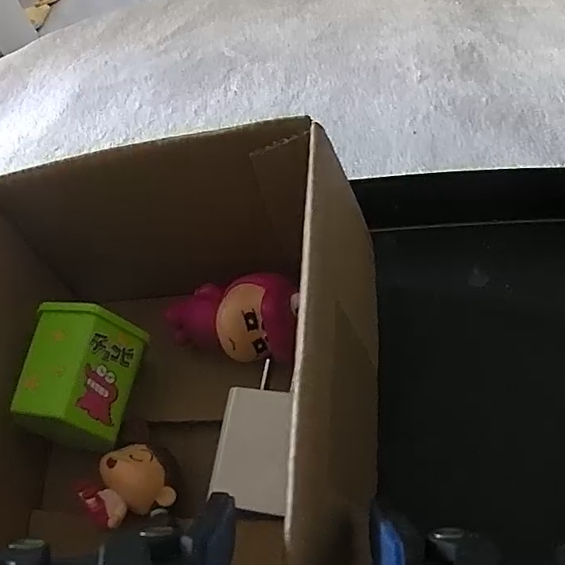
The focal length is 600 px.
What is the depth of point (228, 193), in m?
0.229
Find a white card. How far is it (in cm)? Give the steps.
Pixel: (253, 451)
Endpoints: (247, 510), (256, 389)
Apparent span = √((256 − 247)² + (510 − 389)²) = 121 px
Actual span ≈ 4.7 cm
Depth = focal length × actual span / apparent span = 600 × 4.7 / 121 = 23.3 cm
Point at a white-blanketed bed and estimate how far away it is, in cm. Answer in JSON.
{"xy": [473, 71], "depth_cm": 36.8}
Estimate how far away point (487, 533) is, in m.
0.214
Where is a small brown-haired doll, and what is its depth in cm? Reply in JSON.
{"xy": [133, 475], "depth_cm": 22.4}
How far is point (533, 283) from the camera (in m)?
0.261
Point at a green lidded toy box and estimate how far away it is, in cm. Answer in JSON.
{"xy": [81, 375], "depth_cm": 22.6}
